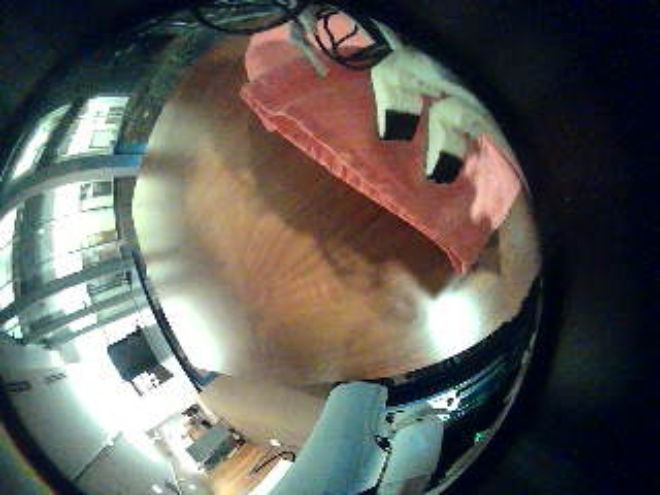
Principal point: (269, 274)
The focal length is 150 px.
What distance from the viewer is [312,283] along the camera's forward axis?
0.12 metres

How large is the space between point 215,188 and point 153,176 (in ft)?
0.83

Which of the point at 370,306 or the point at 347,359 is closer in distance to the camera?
the point at 370,306

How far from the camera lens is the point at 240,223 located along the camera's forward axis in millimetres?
150

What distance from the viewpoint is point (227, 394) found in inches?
92.48

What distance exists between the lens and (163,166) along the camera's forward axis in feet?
0.73

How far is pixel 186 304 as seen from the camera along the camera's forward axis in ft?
0.93

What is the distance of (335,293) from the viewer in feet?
0.38

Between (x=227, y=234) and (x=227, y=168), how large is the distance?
72mm

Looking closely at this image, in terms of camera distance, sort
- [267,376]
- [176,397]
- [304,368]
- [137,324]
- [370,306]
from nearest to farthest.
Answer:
[370,306] → [304,368] → [267,376] → [137,324] → [176,397]

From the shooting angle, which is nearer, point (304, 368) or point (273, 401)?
point (304, 368)

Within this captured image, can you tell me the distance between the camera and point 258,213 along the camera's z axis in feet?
0.44

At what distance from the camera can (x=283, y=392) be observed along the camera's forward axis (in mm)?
1435

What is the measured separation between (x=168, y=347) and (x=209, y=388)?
3.30 metres

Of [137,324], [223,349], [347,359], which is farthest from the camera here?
[137,324]

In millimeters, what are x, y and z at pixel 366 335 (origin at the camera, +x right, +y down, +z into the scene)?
(79, 49, 107)

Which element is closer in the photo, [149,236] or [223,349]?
[223,349]

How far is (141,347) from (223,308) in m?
5.07

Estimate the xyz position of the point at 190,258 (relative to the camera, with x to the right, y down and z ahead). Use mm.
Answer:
(-121, -25, 225)

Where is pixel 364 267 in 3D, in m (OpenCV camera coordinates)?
(0.067, -0.005, 0.098)

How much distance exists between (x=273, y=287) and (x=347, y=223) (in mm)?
86

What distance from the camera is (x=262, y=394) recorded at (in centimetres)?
167.8

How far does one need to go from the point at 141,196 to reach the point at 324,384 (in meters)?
1.62
